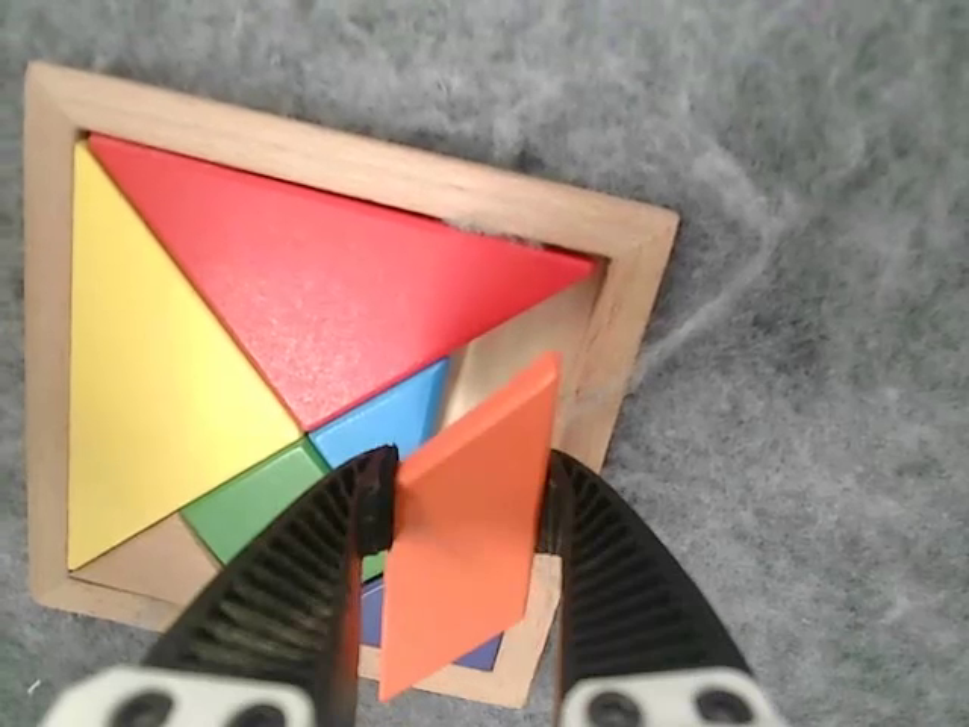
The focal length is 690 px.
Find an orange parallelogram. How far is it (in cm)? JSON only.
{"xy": [462, 523], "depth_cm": 12.5}
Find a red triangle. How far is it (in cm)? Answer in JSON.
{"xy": [333, 312], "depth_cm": 14.1}
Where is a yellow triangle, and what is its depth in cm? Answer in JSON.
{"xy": [146, 370], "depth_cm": 14.7}
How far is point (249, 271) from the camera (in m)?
0.140
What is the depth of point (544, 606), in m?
0.164
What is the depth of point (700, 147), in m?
0.134
